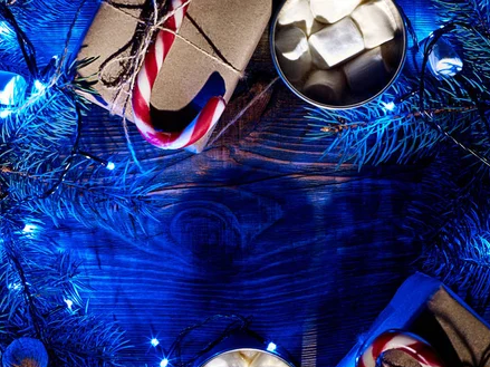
**Question:** Do you know how wide the white marshmallow on table located at (336, 44) is?
**Answer:** 2.4 cm

**Question:** Need depth of the red and white striped candy cane located at (418, 354) from the camera.
**Answer:** 55.4 cm

